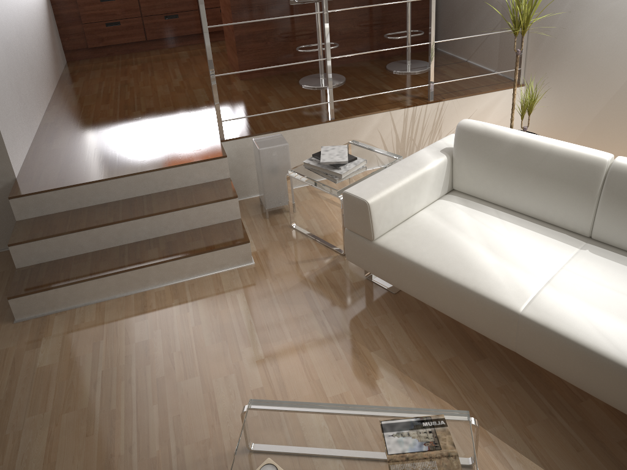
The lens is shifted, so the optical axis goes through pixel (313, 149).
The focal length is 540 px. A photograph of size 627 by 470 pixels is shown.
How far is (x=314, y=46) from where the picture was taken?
4750 millimetres

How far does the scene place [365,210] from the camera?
2.37m

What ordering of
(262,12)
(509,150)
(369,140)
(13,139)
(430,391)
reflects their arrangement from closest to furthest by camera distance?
(430,391) < (509,150) < (13,139) < (369,140) < (262,12)

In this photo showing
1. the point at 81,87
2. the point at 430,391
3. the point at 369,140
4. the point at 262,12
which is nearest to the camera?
the point at 430,391

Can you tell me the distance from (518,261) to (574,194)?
0.40 m

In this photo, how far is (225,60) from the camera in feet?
17.5

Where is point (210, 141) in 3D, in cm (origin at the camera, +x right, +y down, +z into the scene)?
(-66, -5, 343)

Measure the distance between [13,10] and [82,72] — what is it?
1.47 metres

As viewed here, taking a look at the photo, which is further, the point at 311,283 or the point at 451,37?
the point at 451,37

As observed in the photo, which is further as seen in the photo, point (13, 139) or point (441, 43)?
point (441, 43)

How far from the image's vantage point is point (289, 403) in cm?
181

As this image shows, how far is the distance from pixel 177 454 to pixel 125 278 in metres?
1.04

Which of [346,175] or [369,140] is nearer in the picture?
[346,175]

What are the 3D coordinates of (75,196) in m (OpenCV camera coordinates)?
(-1.35, 0.26, 3.03)

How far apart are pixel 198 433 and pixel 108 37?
15.6 feet

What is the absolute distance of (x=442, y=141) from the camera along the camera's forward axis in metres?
2.87

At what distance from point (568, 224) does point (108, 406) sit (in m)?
2.07

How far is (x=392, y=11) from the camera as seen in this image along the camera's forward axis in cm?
485

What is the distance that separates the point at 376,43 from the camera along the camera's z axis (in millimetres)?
4919

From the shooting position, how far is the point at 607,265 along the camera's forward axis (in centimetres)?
211

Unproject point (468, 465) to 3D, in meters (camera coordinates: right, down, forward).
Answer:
(0.45, 0.92, 1.57)

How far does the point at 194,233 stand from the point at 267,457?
1548 mm

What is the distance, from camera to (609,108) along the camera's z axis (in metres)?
3.30
